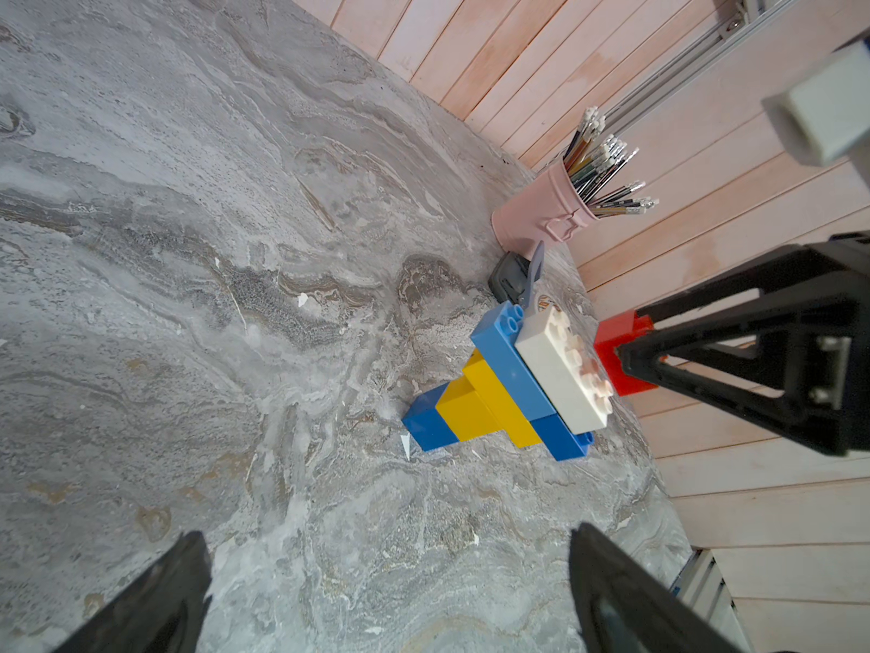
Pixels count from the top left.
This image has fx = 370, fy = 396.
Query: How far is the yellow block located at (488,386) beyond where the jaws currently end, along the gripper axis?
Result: 127 mm.
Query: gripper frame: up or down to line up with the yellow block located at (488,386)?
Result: Down.
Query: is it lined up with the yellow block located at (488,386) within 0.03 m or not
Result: No.
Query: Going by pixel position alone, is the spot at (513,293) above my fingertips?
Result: Yes.
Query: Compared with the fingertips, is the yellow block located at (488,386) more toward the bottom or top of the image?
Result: Top.
